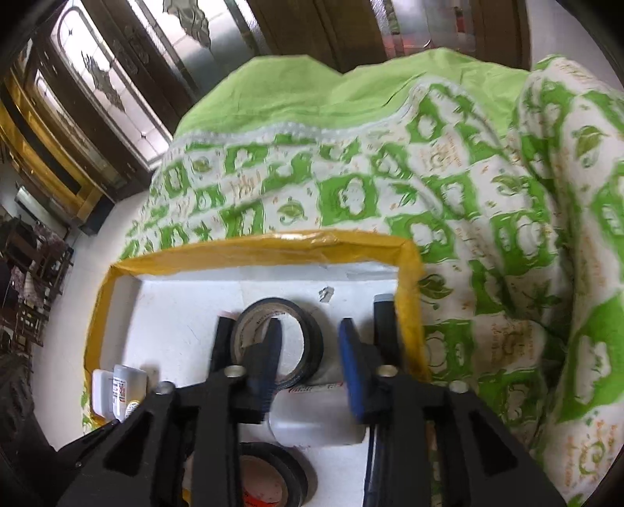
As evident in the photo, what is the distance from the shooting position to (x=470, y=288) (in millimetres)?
122

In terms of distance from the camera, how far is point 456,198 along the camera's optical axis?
0.132m

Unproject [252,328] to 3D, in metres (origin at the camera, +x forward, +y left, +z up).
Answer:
(0.154, 0.040, -0.045)

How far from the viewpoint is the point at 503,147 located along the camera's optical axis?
0.388 ft

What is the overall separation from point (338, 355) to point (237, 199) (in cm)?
15.7

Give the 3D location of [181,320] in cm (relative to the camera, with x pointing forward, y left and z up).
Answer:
(18.7, 11.6, -5.1)

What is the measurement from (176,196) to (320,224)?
185mm

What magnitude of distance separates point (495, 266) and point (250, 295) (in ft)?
0.568

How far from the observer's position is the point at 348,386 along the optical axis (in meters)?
0.081

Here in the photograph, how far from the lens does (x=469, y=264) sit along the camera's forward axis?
0.419ft

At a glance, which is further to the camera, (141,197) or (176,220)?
(141,197)

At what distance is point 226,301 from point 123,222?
2.065 meters

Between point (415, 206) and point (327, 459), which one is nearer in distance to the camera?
point (327, 459)

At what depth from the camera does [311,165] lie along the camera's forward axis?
17.8 cm

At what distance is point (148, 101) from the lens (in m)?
0.880

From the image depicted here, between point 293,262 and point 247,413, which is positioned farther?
point 293,262

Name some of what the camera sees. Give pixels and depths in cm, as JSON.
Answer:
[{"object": "white bottle", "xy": [316, 413], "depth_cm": 9.7}, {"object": "green cloth", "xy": [507, 234], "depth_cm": 10.4}, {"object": "black tape roll", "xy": [314, 339], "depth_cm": 13.0}]

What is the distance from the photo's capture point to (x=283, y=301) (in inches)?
5.70
